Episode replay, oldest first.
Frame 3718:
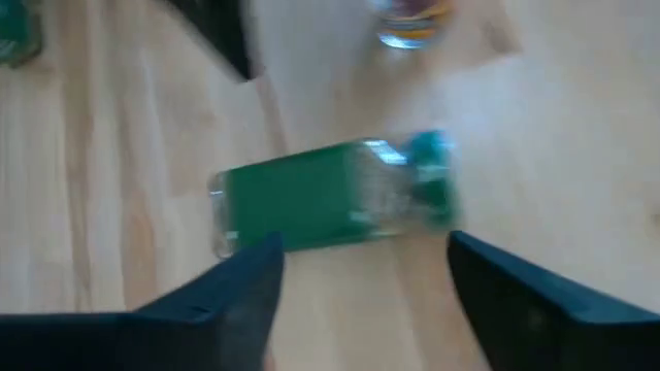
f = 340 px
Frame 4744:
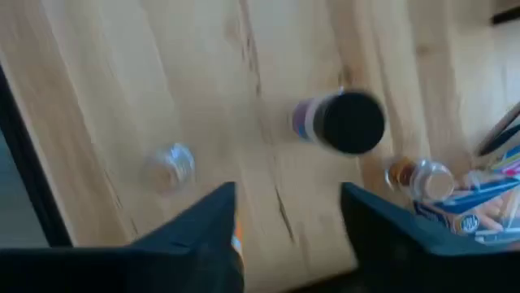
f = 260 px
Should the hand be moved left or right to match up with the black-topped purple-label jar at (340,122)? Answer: To grasp the black-topped purple-label jar at (340,122), the jaws have to slide right.
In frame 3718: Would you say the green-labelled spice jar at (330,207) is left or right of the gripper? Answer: To reach the green-labelled spice jar at (330,207), the hand has to go left.
